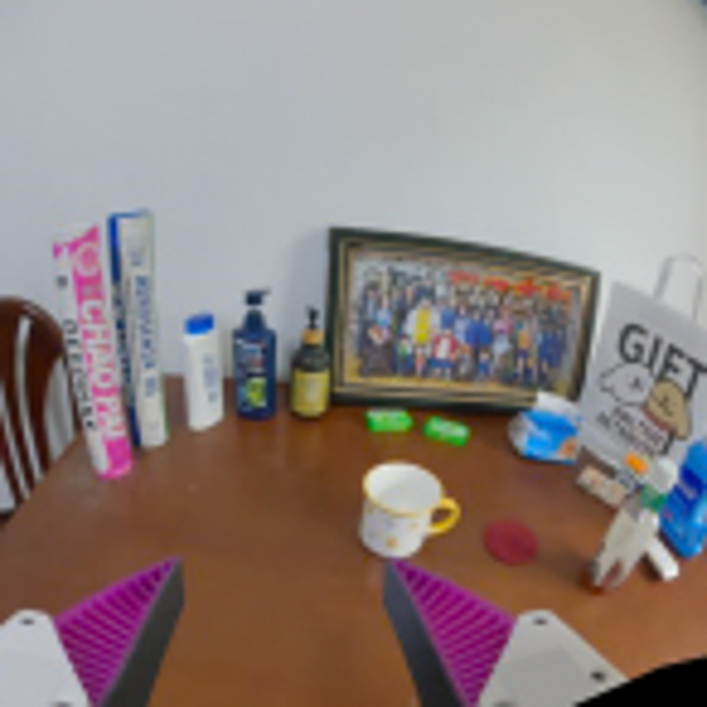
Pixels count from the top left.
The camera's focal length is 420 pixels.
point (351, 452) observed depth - 69.9 centimetres
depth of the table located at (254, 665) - 33.0 centimetres
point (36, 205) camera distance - 71.7 centimetres
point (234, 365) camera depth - 72.9 centimetres
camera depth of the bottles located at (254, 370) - 72.1 centimetres
